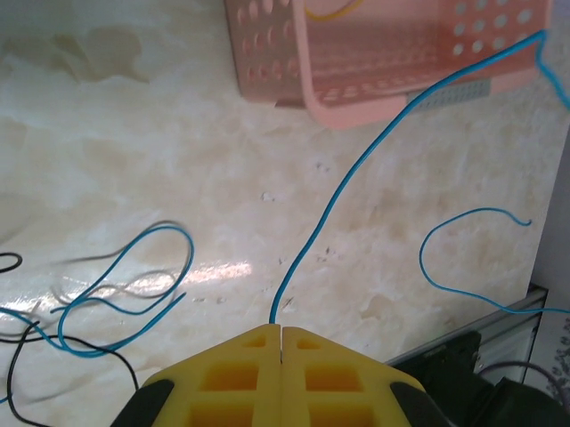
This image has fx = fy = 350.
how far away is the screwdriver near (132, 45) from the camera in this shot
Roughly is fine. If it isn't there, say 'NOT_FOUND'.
NOT_FOUND
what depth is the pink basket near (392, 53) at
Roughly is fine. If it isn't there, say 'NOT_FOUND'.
around 28 cm
